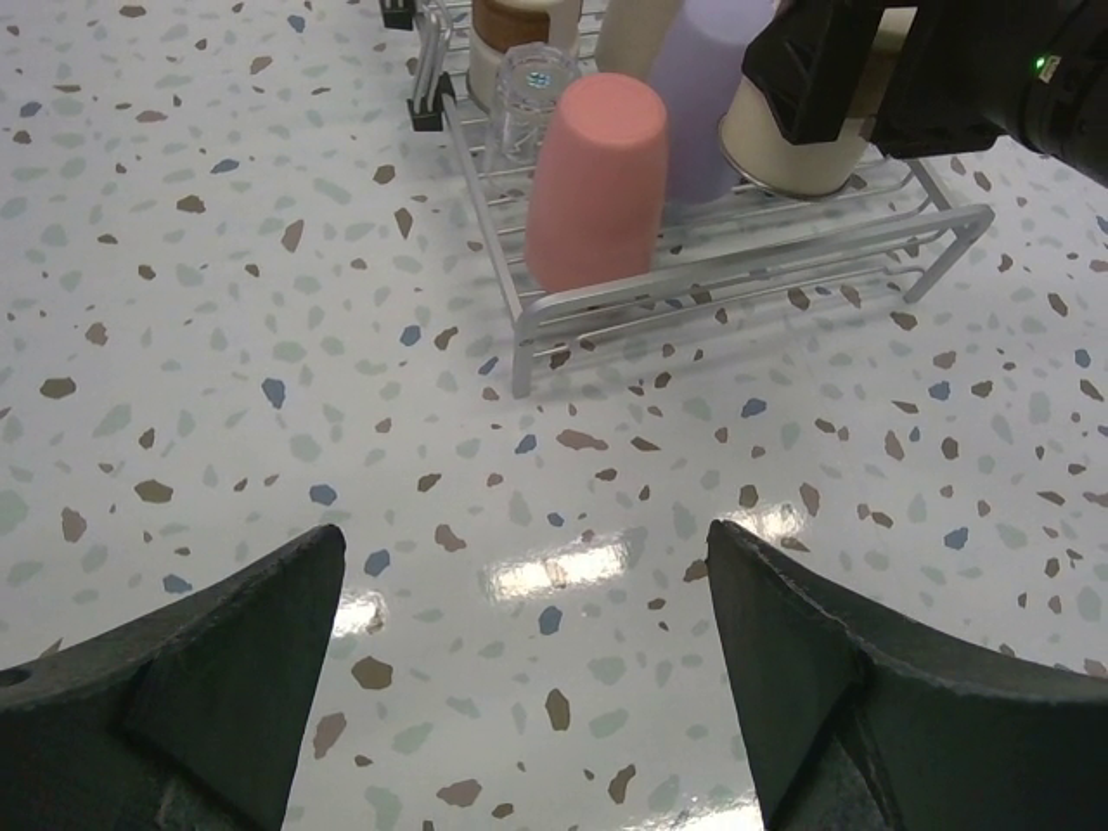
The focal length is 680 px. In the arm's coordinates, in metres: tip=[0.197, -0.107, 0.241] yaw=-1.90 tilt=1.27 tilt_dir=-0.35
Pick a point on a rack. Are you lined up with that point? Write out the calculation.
Rack: pixel (894, 225)
Spot straight below the gripper: (510, 646)
Offset right in the picture ~ 0.209 m
Offset up in the picture ~ 0.219 m
Picture right, in the arm's axes = (cos(yaw), sin(yaw)) = (cos(-1.90), sin(-1.90)) = (-0.323, -0.946)
Picture up, in the arm's axes = (-sin(yaw), cos(yaw)) = (0.946, -0.323)
Move = offset right * picture right + offset up * picture up = 0.209 * (-0.323, -0.946) + 0.219 * (0.946, -0.323) = (0.140, -0.268) m
Target = tip + move = (0.197, -0.107) + (0.140, -0.268) = (0.337, -0.375) m
Length of the move = sqrt(0.140**2 + (-0.268)**2) = 0.302 m
Lined up (within 0.02 m)? 0.302 >= 0.02, so no
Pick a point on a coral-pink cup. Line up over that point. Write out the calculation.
Coral-pink cup: pixel (598, 198)
Spot straight below the gripper: (510, 646)
Offset right in the picture ~ 0.035 m
Offset up in the picture ~ 0.196 m
Picture right, in the arm's axes = (cos(yaw), sin(yaw)) = (cos(-1.90), sin(-1.90)) = (-0.323, -0.946)
Picture up, in the arm's axes = (-sin(yaw), cos(yaw)) = (0.946, -0.323)
Move = offset right * picture right + offset up * picture up = 0.035 * (-0.323, -0.946) + 0.196 * (0.946, -0.323) = (0.174, -0.096) m
Target = tip + move = (0.197, -0.107) + (0.174, -0.096) = (0.371, -0.203) m
Length of the move = sqrt(0.174**2 + (-0.096)**2) = 0.199 m
Lined up already (within 0.02 m)? 0.199 >= 0.02, so no
